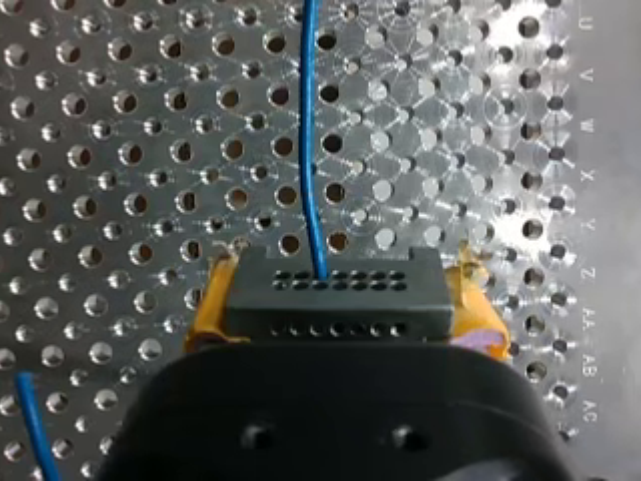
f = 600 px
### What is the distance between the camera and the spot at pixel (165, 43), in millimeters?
Approximately 239 millimeters.

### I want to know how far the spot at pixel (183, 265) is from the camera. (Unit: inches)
Approximately 9.7 inches.

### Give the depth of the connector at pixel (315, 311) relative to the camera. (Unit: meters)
Approximately 0.108 meters.

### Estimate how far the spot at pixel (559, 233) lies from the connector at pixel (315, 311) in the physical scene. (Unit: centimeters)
Approximately 17.1 centimeters.

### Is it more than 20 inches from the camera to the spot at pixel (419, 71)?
Nope.

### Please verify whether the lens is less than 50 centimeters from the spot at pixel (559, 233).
Yep.

